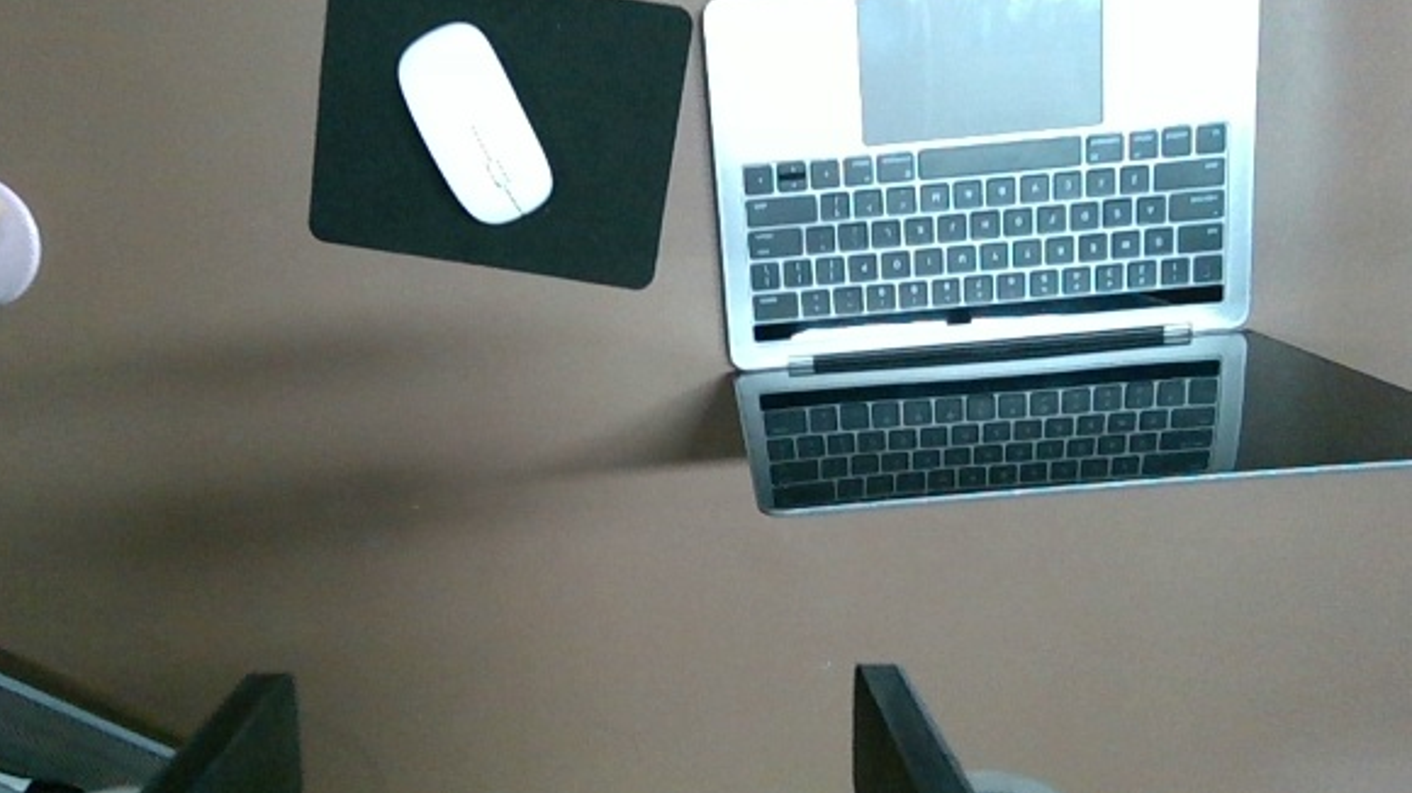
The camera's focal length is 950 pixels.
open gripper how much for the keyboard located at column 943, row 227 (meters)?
0.091 m

